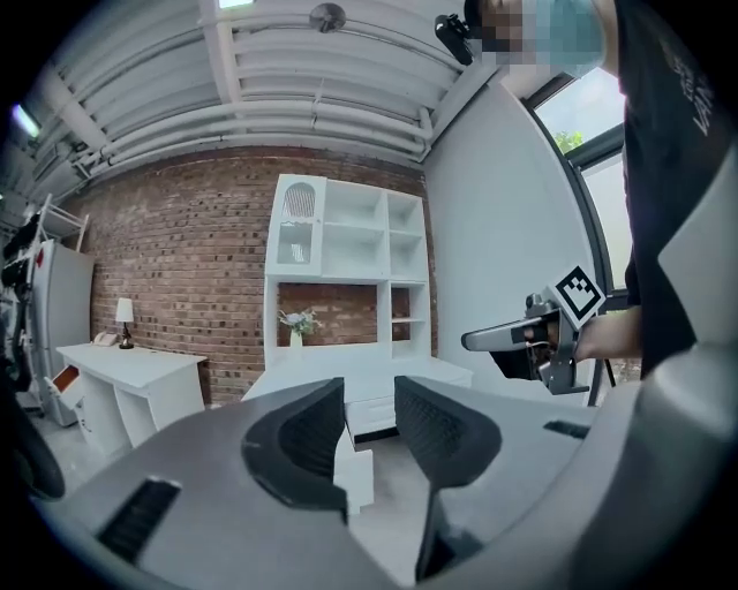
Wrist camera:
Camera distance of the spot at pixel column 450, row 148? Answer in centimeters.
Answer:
The spot at pixel column 450, row 148 sits about 135.0 centimeters away.
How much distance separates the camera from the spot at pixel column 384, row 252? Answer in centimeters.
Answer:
Depth: 112.8 centimeters.
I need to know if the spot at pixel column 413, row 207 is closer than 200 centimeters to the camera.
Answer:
yes
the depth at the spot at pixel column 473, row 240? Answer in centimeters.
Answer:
That's 125.5 centimeters.
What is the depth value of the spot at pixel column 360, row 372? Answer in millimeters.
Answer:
About 870 millimeters.
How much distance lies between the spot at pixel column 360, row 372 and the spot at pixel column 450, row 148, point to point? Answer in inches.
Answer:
Around 82.6 inches.
